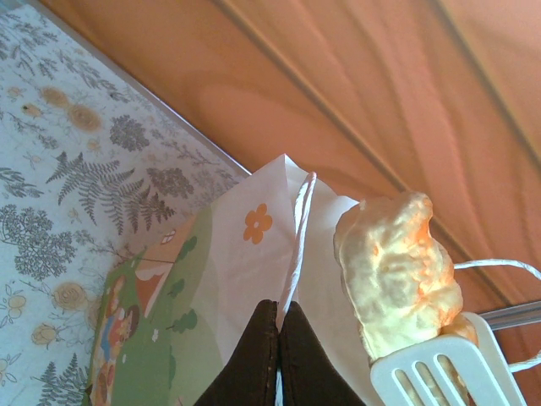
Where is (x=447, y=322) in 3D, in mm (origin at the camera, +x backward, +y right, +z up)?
(-163, 88, -60)

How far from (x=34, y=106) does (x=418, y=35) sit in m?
0.50

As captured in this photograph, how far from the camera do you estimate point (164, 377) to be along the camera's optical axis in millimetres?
216

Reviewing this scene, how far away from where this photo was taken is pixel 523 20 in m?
0.41

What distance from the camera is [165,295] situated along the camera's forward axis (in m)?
0.25

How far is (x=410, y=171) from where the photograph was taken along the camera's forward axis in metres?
0.60

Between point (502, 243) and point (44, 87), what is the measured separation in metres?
0.86

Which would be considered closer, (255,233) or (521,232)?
(255,233)

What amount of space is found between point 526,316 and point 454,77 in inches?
26.35

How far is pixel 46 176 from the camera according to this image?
36.2 cm

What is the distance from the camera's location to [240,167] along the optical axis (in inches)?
24.57

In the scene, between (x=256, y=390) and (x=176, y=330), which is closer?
(x=256, y=390)

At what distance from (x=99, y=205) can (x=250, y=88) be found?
293 mm

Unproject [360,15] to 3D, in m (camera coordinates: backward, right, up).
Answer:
(-0.439, 0.120, 0.251)

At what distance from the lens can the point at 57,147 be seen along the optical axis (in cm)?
38.4

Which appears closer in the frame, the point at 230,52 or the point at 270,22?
the point at 270,22

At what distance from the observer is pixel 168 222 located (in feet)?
1.47

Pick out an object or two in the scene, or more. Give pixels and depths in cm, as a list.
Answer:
- paper bag (246, 255): 19.8 cm
